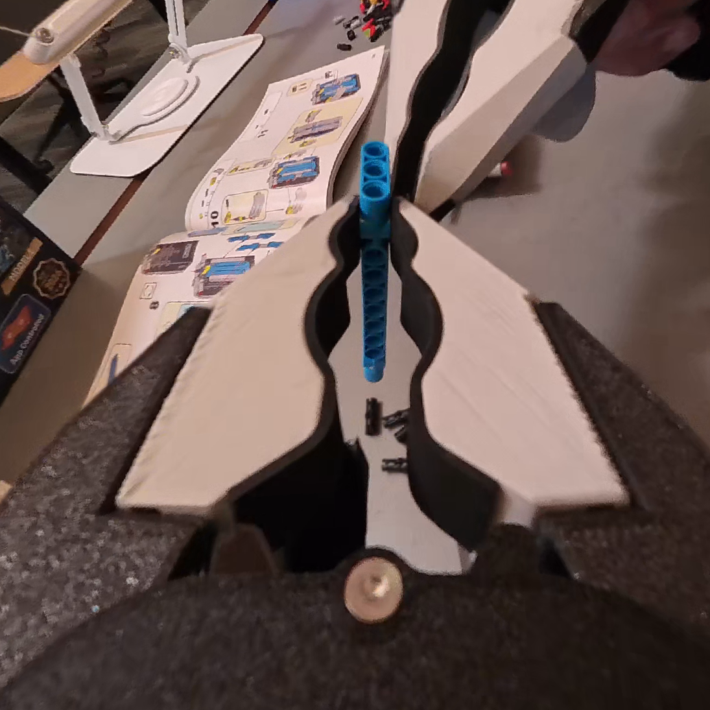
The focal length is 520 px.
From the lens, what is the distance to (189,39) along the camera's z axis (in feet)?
2.121

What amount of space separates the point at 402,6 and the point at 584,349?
12.5 cm

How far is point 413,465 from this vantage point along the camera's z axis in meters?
0.084

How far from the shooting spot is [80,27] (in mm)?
380

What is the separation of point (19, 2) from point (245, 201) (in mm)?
238

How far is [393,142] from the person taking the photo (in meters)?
0.145

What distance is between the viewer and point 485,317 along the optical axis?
92mm

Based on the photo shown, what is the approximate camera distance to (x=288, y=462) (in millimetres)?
72

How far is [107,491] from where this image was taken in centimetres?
7.0

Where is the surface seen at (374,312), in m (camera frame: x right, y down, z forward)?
(0.006, -0.014, 0.158)

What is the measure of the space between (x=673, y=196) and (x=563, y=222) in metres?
0.049

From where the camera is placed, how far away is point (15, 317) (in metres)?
0.386

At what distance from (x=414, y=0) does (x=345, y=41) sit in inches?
14.07

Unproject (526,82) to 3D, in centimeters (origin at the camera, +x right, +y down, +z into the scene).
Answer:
(4.4, -6.9, 12.0)

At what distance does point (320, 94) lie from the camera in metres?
0.408

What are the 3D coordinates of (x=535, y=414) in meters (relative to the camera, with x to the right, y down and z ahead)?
(0.026, 0.008, 0.076)
